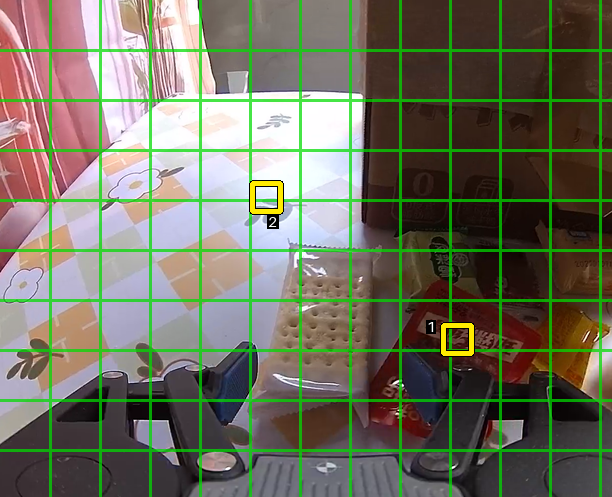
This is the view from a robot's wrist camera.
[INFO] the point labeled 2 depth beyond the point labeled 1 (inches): 6
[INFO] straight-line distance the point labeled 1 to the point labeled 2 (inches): 8
